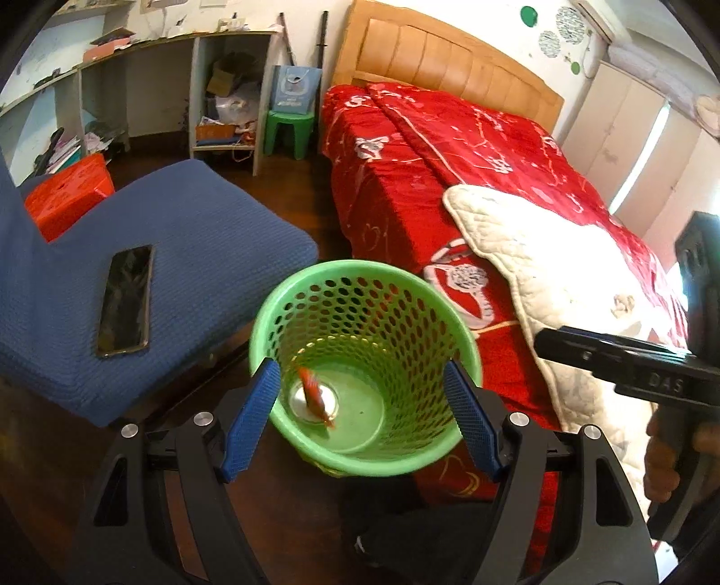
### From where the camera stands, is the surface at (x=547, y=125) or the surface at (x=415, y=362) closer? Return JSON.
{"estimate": "surface at (x=415, y=362)"}

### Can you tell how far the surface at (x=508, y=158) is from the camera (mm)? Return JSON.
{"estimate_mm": 962}

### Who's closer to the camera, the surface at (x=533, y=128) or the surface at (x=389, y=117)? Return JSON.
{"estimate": "surface at (x=389, y=117)"}

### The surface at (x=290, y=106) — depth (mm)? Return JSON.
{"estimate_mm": 1251}

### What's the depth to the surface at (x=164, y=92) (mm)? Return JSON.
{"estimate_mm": 1062}

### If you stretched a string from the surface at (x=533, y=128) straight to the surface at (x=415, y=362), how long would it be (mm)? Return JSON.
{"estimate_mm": 1829}

